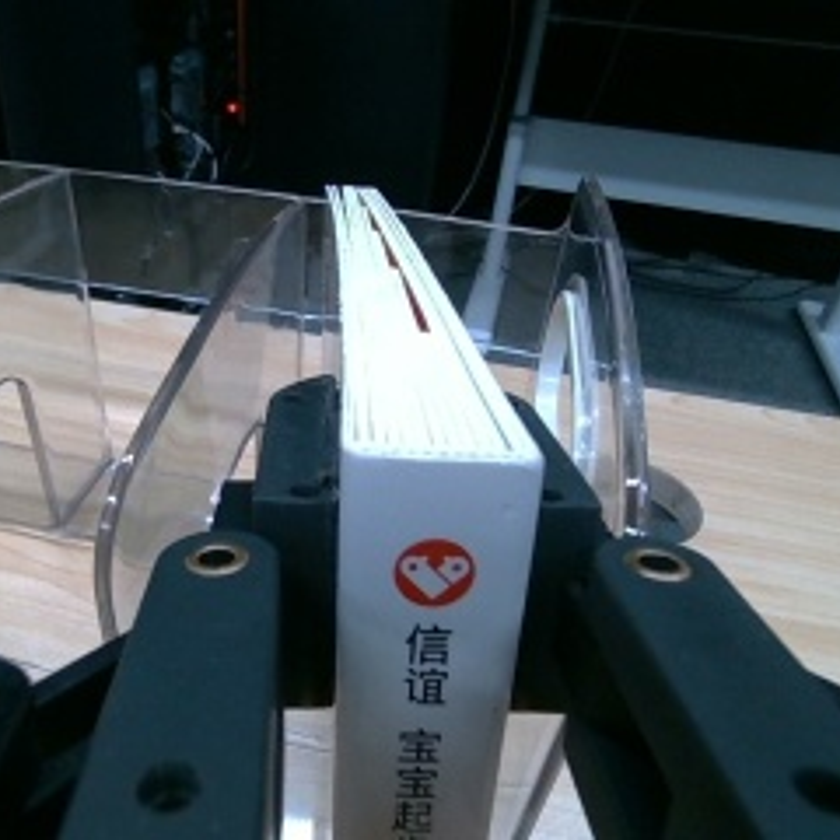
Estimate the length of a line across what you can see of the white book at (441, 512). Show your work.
True size: about 1.9 cm
Opposite edges: (342, 513), (538, 512)
Size in pixels = sqrt((538 - 342)^2 + (513 - 512)^2) = 196 px
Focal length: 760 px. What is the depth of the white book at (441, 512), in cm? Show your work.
Depth = focal length * true size / size in pixels = 760 * 1.9 / 196 = 7.4 cm
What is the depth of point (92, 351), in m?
0.270
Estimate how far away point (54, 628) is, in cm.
25.0
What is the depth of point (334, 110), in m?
1.460
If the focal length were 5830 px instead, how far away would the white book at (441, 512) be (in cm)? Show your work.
Depth = focal length * true size / size in pixels = 5830 * 1.9 / 196 = 56.5 cm
